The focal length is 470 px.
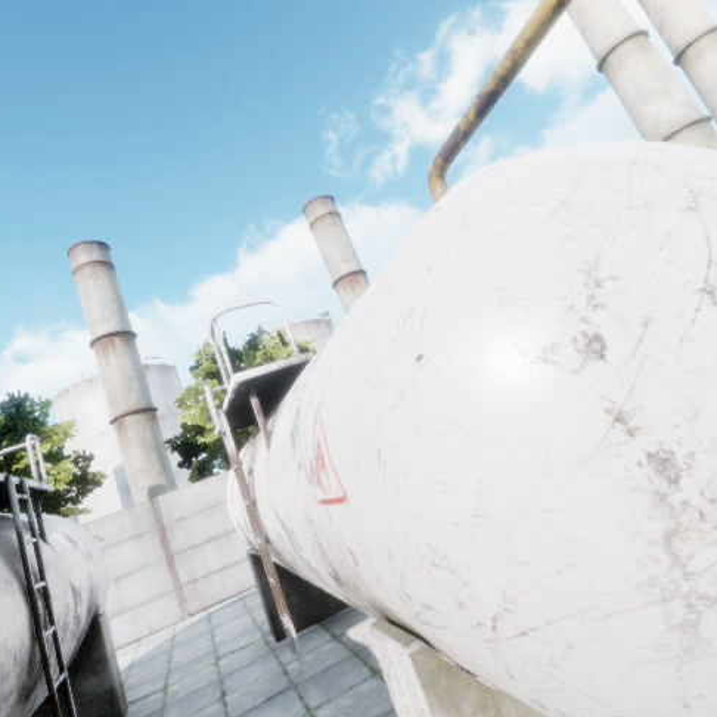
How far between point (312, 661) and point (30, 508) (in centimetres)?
496

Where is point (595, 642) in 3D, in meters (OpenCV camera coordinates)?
(0.80, 0.97, 1.74)

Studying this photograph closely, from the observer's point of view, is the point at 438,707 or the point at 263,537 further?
the point at 263,537

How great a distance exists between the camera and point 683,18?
100 feet

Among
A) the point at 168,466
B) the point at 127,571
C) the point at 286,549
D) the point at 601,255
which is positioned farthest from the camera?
the point at 168,466

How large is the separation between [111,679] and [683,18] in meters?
42.6

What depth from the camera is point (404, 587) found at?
2.39m

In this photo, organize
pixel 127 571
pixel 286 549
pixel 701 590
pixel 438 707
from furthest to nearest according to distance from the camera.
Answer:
pixel 127 571 > pixel 286 549 > pixel 438 707 > pixel 701 590

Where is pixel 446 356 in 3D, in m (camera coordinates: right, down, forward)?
(0.35, -0.01, 1.95)

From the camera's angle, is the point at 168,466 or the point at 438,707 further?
the point at 168,466

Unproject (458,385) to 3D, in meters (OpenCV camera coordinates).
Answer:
(0.38, 0.10, 1.90)

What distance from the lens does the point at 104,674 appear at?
26.3 feet

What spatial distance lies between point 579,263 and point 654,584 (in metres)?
1.12

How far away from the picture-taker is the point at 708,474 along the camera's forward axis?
5.24 feet

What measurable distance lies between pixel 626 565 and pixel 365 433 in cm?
111

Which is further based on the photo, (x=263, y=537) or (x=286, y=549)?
(x=263, y=537)

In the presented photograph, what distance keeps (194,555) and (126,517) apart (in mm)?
2498

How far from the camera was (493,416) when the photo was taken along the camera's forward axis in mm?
1809

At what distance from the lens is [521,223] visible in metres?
2.06

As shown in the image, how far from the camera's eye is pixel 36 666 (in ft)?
16.7

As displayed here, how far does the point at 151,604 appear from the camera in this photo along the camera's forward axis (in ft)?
46.2

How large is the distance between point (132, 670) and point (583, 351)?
13.3 m

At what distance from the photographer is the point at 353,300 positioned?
71.9 meters
